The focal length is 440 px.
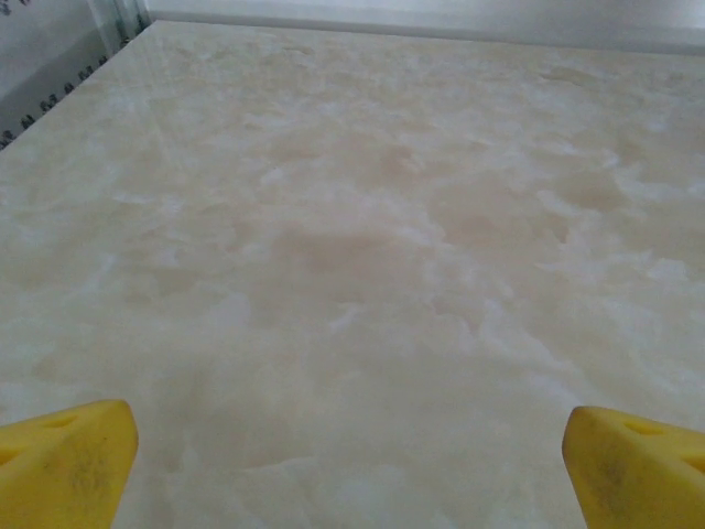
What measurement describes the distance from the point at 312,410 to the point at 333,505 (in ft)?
0.11

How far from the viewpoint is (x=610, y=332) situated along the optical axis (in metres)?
0.18

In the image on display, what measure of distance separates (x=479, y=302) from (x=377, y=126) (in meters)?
0.15

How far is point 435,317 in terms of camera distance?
18.4 cm

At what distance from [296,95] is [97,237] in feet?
0.56

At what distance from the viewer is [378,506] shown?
13.6 cm

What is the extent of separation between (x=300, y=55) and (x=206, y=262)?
0.23m

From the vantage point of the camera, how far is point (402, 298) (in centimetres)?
19.1

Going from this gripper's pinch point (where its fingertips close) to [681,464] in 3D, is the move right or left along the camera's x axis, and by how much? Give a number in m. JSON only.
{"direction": "right", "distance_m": 0.051}

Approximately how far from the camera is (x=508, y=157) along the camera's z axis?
262 millimetres

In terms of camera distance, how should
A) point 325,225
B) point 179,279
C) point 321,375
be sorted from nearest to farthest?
point 321,375
point 179,279
point 325,225

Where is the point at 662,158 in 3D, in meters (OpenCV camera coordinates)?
(0.194, -0.067, 0.262)

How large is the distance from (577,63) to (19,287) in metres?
0.41

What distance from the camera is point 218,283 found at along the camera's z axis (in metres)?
0.20

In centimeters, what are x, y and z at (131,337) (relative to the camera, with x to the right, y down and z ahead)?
(-8.8, 2.9, 17.7)

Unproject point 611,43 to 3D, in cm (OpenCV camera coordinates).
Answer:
(24.3, -20.4, 39.0)

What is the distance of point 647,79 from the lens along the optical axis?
0.33 m

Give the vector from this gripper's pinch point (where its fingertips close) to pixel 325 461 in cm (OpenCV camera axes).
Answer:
(-0.7, 3.1, 5.1)

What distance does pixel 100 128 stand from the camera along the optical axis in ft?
0.93

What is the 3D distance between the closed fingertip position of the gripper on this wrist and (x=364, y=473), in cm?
6.0

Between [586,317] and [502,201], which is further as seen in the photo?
[502,201]

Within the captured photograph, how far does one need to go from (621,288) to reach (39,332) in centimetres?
25.4

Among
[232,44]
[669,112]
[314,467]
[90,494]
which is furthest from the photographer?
[232,44]

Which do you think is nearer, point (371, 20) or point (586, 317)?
point (586, 317)

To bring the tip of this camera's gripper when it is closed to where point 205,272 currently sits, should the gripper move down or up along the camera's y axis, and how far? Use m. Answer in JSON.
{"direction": "up", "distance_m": 0.032}

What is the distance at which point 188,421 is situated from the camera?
0.15m

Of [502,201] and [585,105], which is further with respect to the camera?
[585,105]
